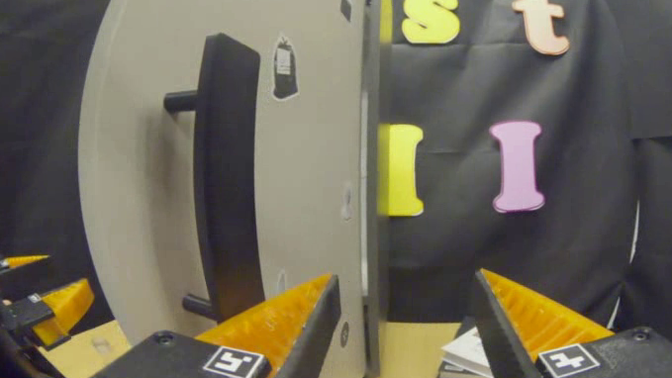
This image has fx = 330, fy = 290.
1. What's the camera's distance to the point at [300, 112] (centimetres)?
Roughly 28.0 centimetres.
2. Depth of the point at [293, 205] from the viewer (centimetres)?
Looks like 28.0 centimetres.
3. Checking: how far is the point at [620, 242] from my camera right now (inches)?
Somewhere near 27.4 inches.
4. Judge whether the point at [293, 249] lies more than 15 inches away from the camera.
no
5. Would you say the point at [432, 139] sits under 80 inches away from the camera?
yes
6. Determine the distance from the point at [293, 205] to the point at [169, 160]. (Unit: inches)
About 5.3 inches, straight-line.
